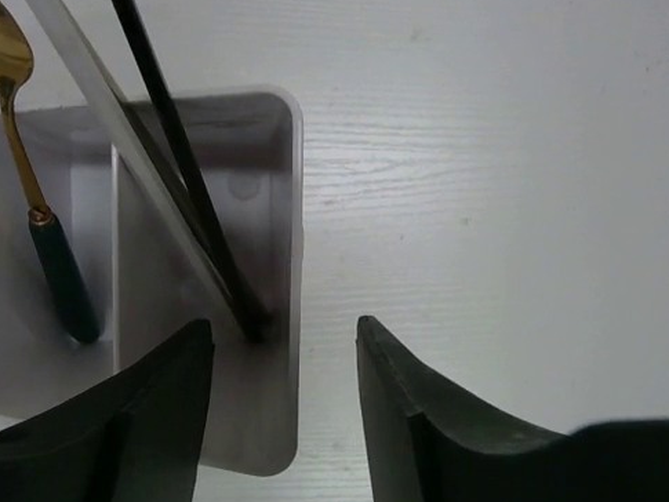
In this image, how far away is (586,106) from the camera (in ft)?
0.920

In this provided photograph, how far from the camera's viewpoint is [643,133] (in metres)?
0.286

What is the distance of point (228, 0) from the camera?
0.252m

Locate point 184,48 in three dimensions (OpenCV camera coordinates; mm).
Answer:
(-70, -94, 250)

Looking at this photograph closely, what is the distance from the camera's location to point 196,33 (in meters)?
0.251

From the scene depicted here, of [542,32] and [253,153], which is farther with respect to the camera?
[542,32]

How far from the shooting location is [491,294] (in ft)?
0.919

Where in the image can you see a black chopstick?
(160, 105)

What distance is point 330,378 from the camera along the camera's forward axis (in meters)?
0.271

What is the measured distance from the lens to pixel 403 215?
10.66 inches

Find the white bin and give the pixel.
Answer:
(269, 146)

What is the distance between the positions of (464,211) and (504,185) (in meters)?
0.024

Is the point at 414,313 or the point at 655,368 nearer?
the point at 414,313

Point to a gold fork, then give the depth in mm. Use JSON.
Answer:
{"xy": [64, 286], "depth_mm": 201}

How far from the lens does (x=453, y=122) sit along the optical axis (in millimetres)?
271

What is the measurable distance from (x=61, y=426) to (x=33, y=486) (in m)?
0.026

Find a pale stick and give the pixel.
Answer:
[73,62]

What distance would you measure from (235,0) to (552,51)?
157mm

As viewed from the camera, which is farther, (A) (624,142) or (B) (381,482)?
(A) (624,142)

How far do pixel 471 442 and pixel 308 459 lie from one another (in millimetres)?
224

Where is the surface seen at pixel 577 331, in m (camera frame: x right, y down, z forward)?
(0.125, 0.042, 0.288)
